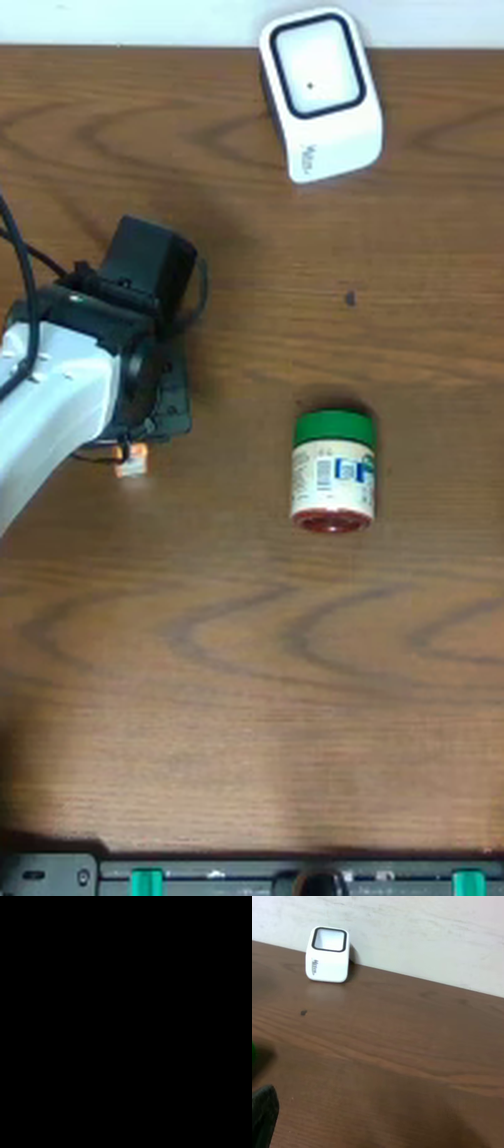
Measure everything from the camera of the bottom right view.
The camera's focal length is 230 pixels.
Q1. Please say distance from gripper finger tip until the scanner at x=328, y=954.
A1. 42.8 centimetres

